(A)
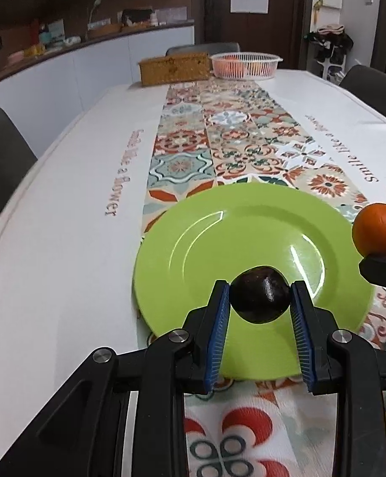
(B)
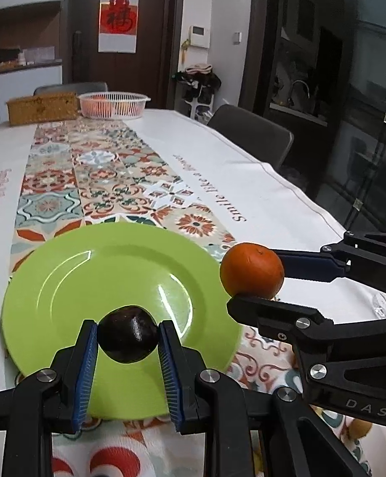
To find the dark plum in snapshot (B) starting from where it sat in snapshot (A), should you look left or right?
left

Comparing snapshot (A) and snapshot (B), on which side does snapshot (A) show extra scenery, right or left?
left

